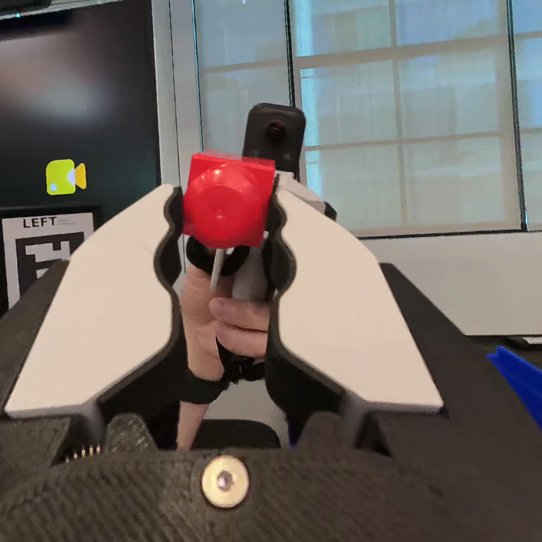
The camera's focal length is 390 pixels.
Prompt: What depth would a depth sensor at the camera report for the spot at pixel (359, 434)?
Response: roughly 0.07 m

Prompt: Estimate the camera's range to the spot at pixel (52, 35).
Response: roughly 1.30 m

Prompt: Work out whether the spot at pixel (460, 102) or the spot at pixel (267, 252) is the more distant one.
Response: the spot at pixel (460, 102)

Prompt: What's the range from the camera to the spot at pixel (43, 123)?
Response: roughly 1.37 m

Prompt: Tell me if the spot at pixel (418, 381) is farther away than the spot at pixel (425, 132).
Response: no

